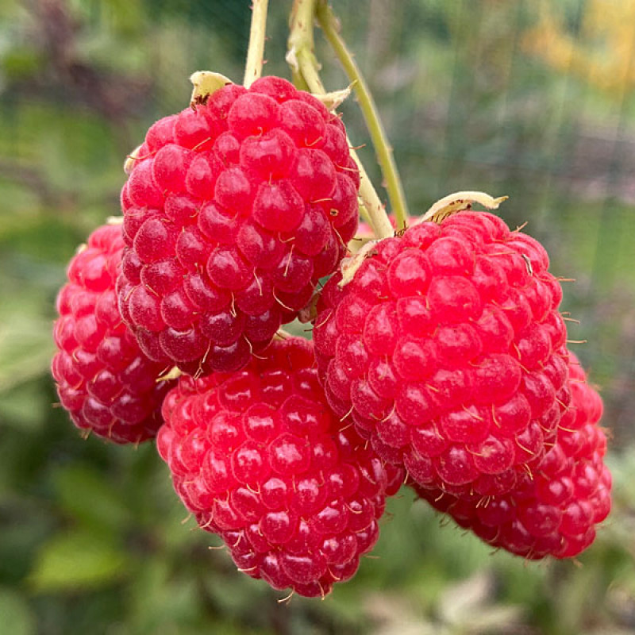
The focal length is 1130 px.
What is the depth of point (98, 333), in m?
0.11
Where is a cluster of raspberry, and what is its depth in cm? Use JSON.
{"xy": [366, 371], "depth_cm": 9.7}
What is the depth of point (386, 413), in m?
0.10
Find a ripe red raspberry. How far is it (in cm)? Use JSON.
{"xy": [234, 222], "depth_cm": 9.4}
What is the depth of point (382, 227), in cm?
10.6
